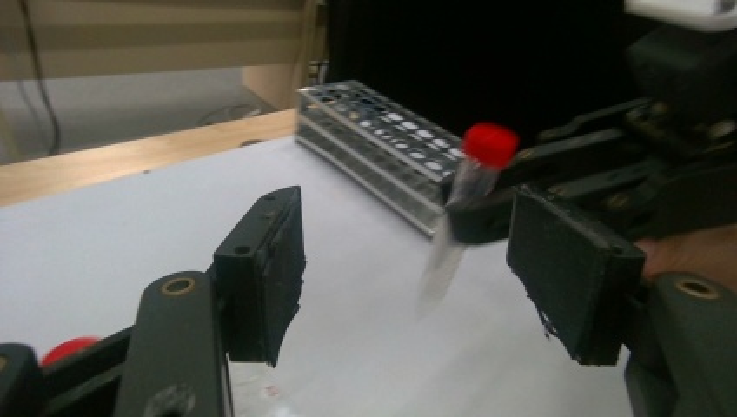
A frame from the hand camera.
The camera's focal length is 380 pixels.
Prompt: what depth is the spot at <473, 365> at
(Unit: centimetres) Roughly is fine.
Response: 29 cm.

Prompt: Checking: how far is the spot at <275, 167> from my camera right now (centimetres)? Roughly is fine.
Response: 45 cm.

Prompt: Compute the depth of the spot at <619, 47> in camera coordinates. (Unit: centimetres) Roughly is fine.
Response: 84 cm.

Prompt: Report the depth value at the spot at <287, 261>. (Unit: centimetres) Roughly is fine.
Response: 9 cm.

Prompt: Tell me the distance between the spot at <619, 47> and the spot at <113, 46>. (Unit: centimetres) Roughly is fine.
Response: 151 cm.

Prompt: Distance from camera: which is greater, the spot at <113, 46> or the spot at <285, 181>?
Response: The spot at <113, 46>.

